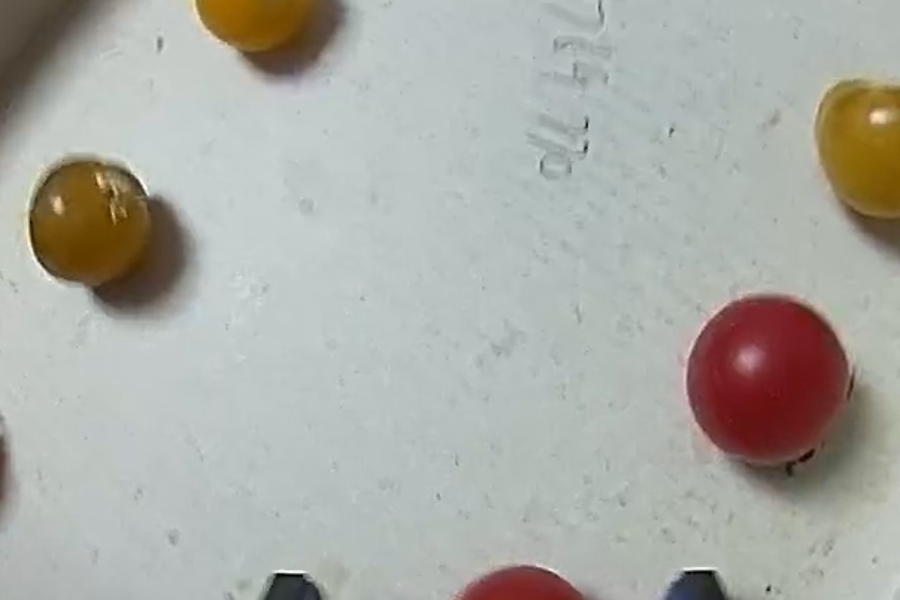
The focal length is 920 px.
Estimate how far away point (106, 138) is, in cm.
16.9
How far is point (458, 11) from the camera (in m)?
0.159
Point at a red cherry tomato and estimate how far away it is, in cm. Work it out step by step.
Pixel: (764, 369)
Edge pixels: (728, 454), (803, 304)
Apparent size = √((803 - 728)² + (454 - 304)²) = 168 px
True size ≈ 2.3 cm
Distance = focal length · true size / apparent size = 920 · 2.3 / 168 = 12.6 cm
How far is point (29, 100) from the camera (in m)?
0.177
